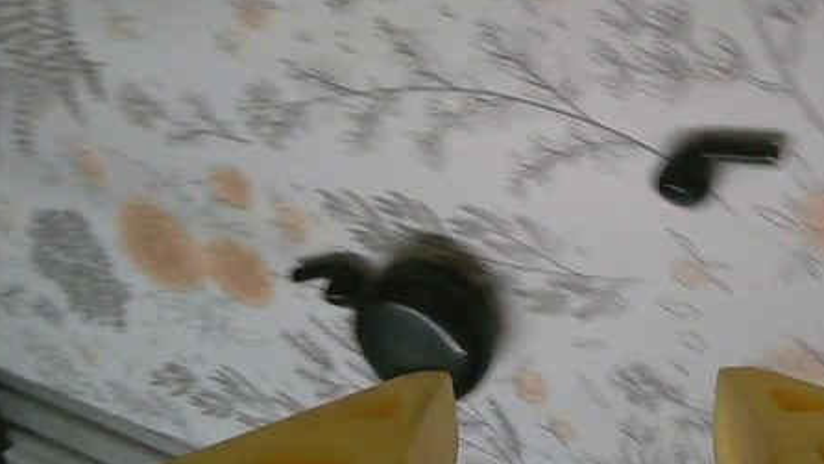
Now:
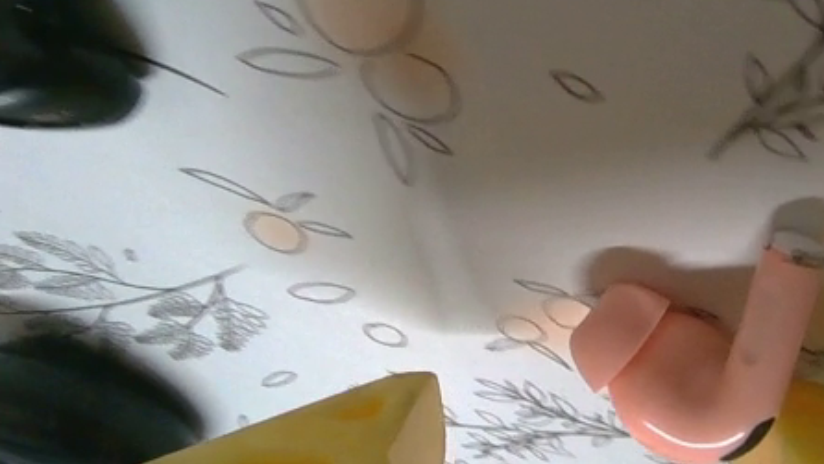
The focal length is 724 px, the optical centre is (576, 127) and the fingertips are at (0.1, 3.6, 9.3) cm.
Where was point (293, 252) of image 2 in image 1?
[686, 286]
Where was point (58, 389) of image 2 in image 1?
[450, 289]
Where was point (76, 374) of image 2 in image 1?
[455, 284]
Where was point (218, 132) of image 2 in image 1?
[713, 224]
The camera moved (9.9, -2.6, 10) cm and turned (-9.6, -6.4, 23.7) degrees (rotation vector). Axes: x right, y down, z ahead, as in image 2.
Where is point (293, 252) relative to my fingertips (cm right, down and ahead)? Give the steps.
In image 1: (686, 286)
Lens distortion: small
With the camera's turn undone = (686, 286) rotated by (9.6, 6.4, -23.7) degrees = (797, 94)
Shift in x = 797 - 293 = 504 px
Pixels from centre = 797 - 576 = 221 px
Depth = (focal length * move right - pixels from centre * move ahead) / shift = (724 * 9.9 - 221 * 10) / 504 = (7167.6 - 2210) / 504 = 4957.6 / 504 = 9.8 cm
Right of the camera = (x - centre x) * depth / focal length = (293 - 576) * 9.8 / 724 = -3.8 cm
Down from the camera = (y - centre y) * depth / focal length = (252 - 127) * 9.8 / 724 = 1.7 cm
Offset = (right, down, depth) - fingertips = (-3.8, 1.7, 9.8) - (0.1, 3.6, 9.3) = (-3.9, -1.9, 0.5) cm
Between the fingers? maybe
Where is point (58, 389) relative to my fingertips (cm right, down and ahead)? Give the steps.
In image 1: (450, 289)
Lens distortion: small
With the camera's turn undone = (450, 289) rotated by (9.6, 6.4, -23.7) degrees = (581, 187)
Shift in x = 581 - 58 = 523 px
Pixels from centre = 581 - 576 = 5 px
Depth = (focal length * move right - pixels from centre * move ahead) / shift = (724 * 9.9 - 5 * 10) / 523 = (7167.6 - 50) / 523 = 7117.6 / 523 = 13.6 cm
Right of the camera ≈ -9.9 cm
Down from the camera ≈ 5.0 cm
Offset = (right, down, depth) - fingertips = (-9.9, 5.0, 13.6) - (0.1, 3.6, 9.3) = (-10.0, 1.4, 4.3) cm
Between the fingers? no
